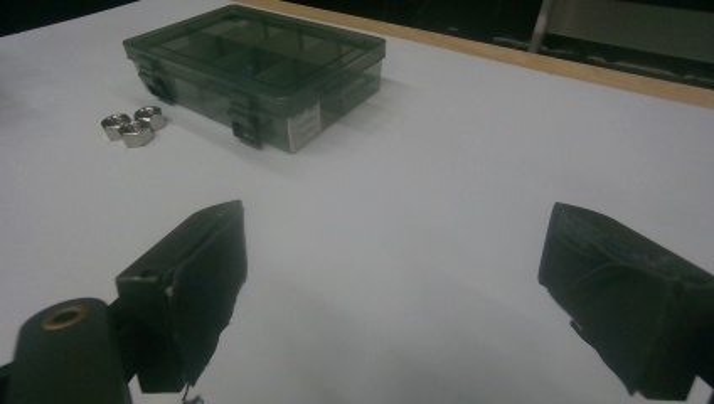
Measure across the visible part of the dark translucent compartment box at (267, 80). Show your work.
True size ≈ 21.3 cm
Opposite edges: (126, 48), (360, 101)
Size in the image = √((360 − 126)² + (101 − 48)²) = 240 px
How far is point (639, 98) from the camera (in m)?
0.33
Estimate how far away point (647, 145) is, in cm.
27.3
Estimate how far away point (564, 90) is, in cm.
34.2
